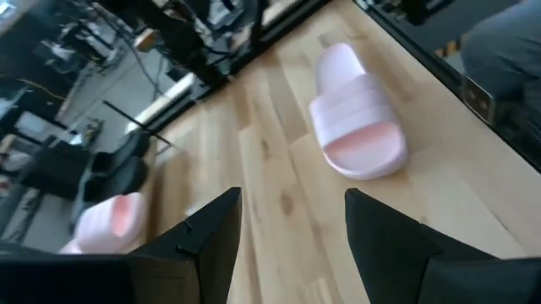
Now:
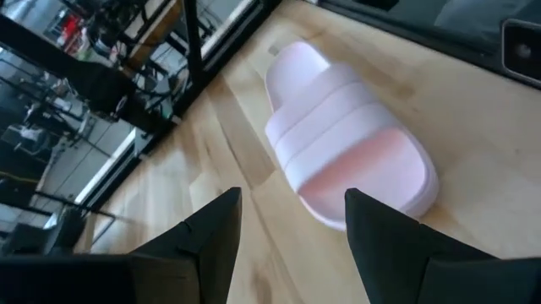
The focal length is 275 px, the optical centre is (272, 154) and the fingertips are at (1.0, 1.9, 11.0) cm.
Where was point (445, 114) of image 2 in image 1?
[426, 119]
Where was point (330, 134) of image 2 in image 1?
[351, 118]
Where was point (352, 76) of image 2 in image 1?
[375, 84]
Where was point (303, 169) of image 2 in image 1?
[329, 136]
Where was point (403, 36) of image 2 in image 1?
[419, 59]
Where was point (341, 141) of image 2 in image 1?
[359, 123]
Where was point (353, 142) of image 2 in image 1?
[365, 125]
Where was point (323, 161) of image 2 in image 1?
[342, 133]
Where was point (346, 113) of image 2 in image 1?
[364, 107]
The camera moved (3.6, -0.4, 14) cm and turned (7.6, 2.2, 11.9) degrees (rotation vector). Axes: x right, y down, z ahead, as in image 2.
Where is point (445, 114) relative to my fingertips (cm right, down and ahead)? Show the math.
Same point in image 1: (426, 119)
Lens distortion: small
Without the rotation = (426, 119) rotated by (-7.6, -2.2, -11.9) degrees = (404, 127)
Shift in x = 404 - 445 = -41 px
Pixels from centre = 404 - 272 = 132 px
Depth = (focal length * move right - pixels from centre * move ahead) / shift = (275 * 3.6 - 132 * 14) / (-41) = (990 - 1848) / (-41) = -858 / (-41) = 20.9 cm
Right of the camera: about 13.3 cm
Down from the camera: about -3.1 cm
From the fingertips = (right, down, depth) - fingertips = (13.3, -3.1, 20.9) - (1.0, 1.9, 11.0) = (12.3, -5.0, 9.9) cm
Between the fingers? no
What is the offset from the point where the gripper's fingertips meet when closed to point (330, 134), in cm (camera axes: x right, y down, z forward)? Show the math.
Same point in image 1: (351, 118)
Lens distortion: small
Without the rotation = (351, 118) rotated by (-7.6, -2.2, -11.9) degrees = (334, 141)
Shift in y = 141 - 134 = 7 px, too small to triangulate
Depth by eye: about 21.4 cm
Right of the camera = (x - centre x) * depth / focal length = (330 - 272) * 21.4 / 275 = 4.5 cm
Down from the camera = (y - centre y) * depth / focal length = (134 - 154) * 21.4 / 275 = -1.6 cm
From the fingertips = (right, down, depth) - fingertips = (4.5, -1.6, 21.4) - (1.0, 1.9, 11.0) = (3.5, -3.5, 10.4) cm
Between the fingers? no
